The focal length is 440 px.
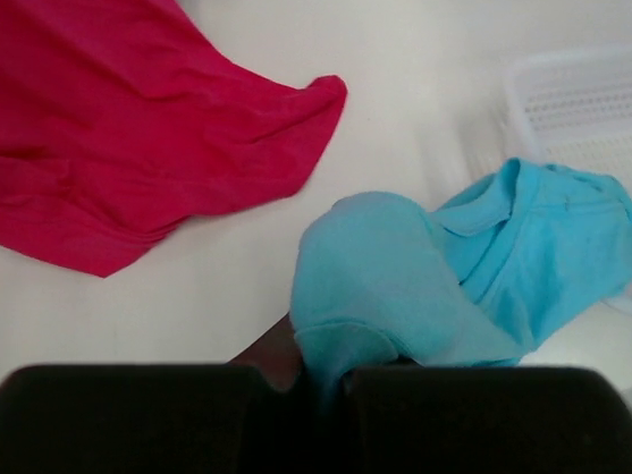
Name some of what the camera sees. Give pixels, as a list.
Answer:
- t-shirt (466, 276)

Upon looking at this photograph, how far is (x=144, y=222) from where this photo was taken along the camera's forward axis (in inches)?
17.45

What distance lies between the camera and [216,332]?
0.422 metres

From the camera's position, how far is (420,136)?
0.511 m

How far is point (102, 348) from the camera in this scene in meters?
0.417

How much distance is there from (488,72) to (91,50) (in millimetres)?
458

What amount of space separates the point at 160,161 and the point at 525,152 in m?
0.365

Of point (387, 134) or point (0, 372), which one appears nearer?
point (0, 372)

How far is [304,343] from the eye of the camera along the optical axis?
0.092 metres

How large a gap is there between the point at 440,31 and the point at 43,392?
64.6 cm

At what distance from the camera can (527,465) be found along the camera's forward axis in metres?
0.029

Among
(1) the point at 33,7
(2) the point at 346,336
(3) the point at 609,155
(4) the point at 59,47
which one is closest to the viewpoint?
(2) the point at 346,336

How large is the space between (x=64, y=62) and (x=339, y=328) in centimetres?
46.7

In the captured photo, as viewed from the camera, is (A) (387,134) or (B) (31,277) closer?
(B) (31,277)

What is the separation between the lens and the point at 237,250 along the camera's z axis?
456 mm

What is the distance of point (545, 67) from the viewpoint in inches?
16.59

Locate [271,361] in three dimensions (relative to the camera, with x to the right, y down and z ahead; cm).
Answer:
(-0.8, 2.3, 8.2)

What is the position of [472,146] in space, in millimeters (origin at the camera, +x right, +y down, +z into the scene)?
(181, -104, 504)
